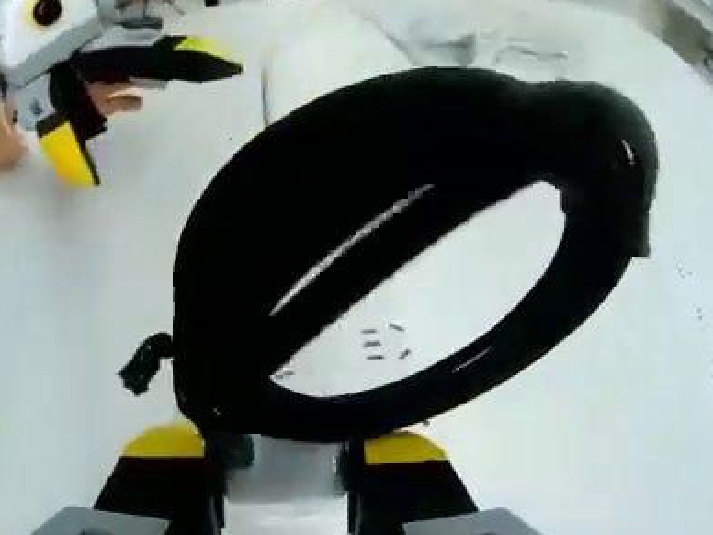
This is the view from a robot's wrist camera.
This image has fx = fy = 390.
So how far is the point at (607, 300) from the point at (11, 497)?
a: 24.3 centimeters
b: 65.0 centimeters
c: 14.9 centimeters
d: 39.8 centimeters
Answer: d
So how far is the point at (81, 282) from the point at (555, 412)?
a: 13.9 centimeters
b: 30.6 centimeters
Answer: b
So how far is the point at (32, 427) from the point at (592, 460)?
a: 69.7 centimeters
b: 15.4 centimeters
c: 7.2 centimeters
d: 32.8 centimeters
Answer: d
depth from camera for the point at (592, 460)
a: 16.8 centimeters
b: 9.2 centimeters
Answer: a
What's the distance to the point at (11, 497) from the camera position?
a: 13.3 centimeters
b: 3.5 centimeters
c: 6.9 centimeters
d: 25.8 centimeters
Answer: a
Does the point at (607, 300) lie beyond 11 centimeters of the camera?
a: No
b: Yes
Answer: b
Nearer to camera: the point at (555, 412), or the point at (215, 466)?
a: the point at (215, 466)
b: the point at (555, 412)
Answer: a
